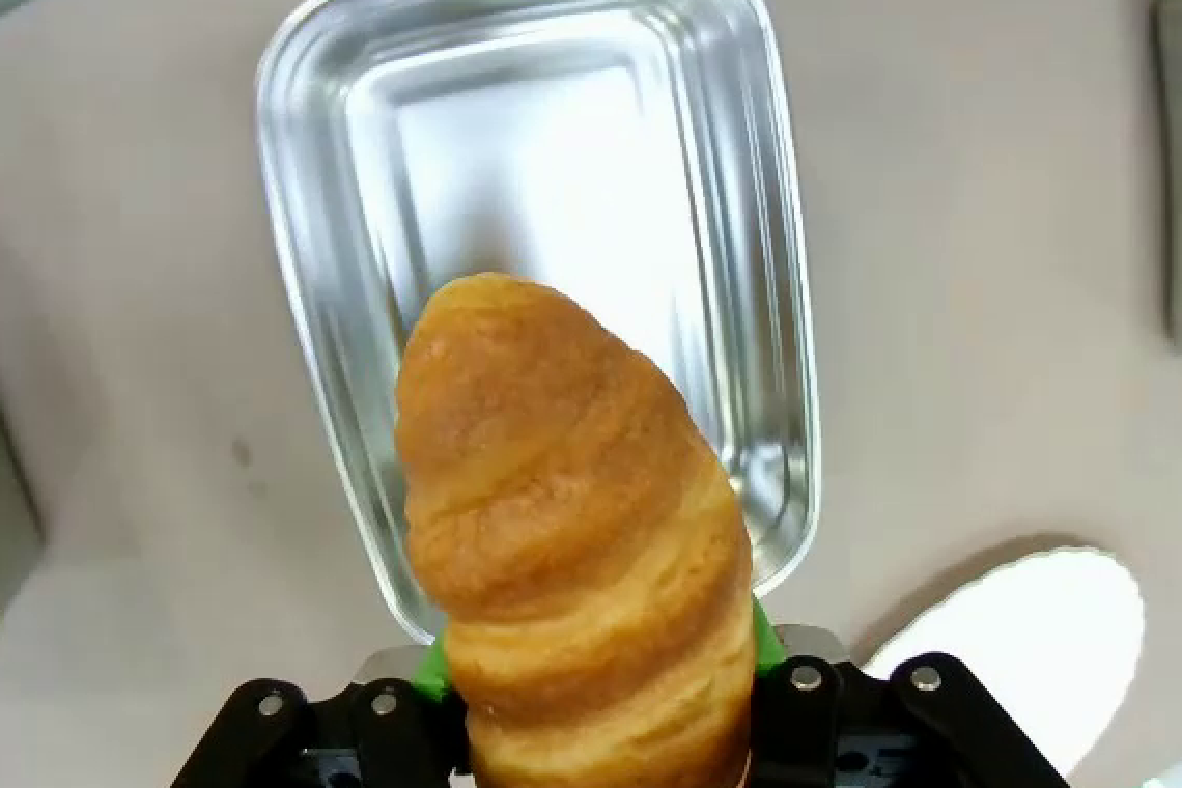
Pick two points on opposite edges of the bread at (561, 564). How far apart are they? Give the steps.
Real size: about 4.8 cm
Edge pixels: (418, 579), (748, 545)
Apparent size = sqrt((748 - 418)^2 + (579 - 545)^2) = 332 px
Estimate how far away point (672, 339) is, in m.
0.240
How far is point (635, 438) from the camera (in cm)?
10.0
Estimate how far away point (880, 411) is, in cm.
26.2
